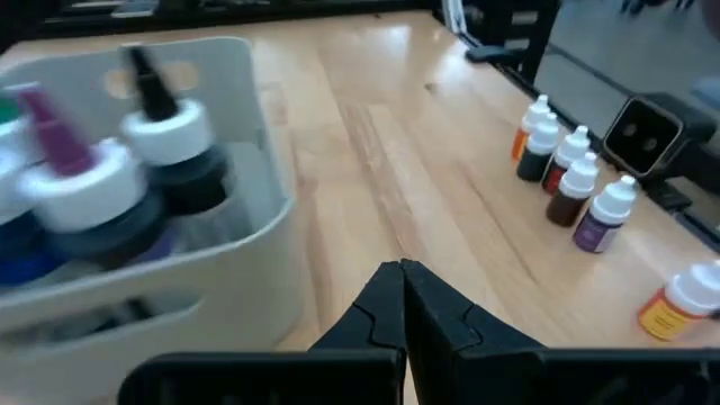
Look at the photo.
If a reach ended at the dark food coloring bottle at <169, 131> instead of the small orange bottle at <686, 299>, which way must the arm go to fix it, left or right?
Right.
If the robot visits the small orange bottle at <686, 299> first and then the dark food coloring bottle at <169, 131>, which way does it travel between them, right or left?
Left.
